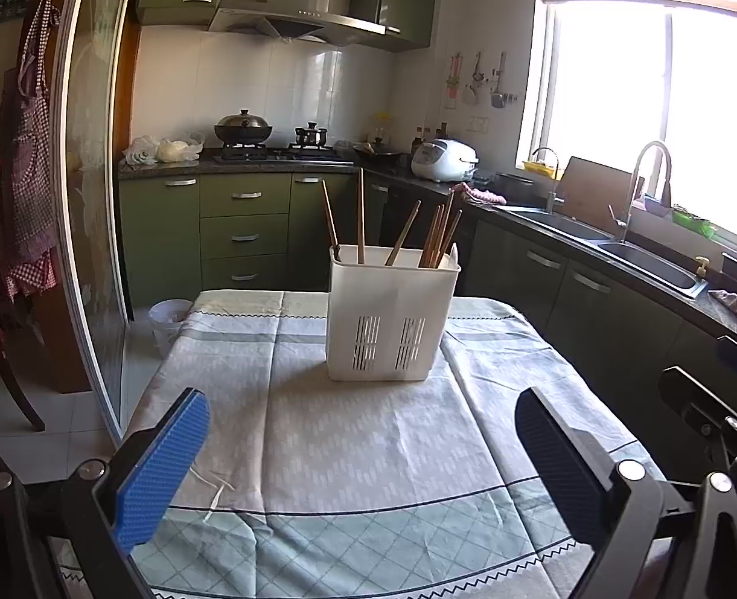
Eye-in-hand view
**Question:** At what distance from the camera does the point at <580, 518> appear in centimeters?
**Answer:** 6.8 centimetres

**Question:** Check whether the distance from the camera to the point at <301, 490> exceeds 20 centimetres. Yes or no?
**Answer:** yes

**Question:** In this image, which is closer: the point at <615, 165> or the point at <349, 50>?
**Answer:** the point at <615, 165>

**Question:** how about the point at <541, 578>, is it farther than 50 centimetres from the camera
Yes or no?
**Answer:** no

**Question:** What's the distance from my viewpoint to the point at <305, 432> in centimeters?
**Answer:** 36.7 centimetres

